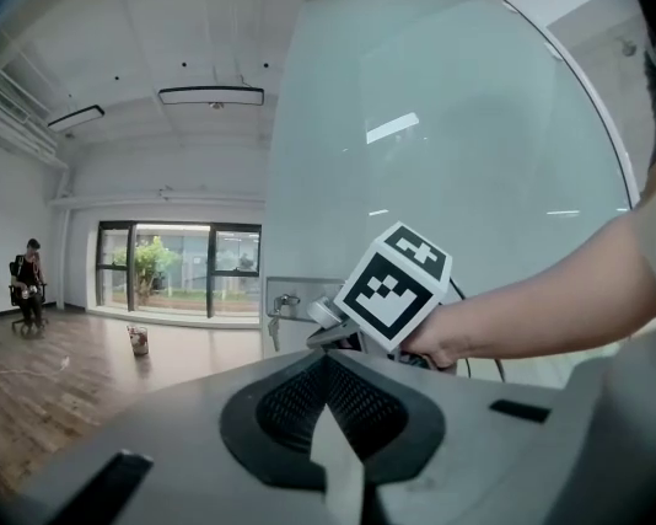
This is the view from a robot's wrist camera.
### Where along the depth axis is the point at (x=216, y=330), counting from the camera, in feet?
8.8

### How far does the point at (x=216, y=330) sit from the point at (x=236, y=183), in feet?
8.1

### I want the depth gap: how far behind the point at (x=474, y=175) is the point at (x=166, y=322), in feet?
6.5

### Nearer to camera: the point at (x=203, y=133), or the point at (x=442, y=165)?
point at (x=442, y=165)

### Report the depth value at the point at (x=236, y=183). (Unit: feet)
9.0

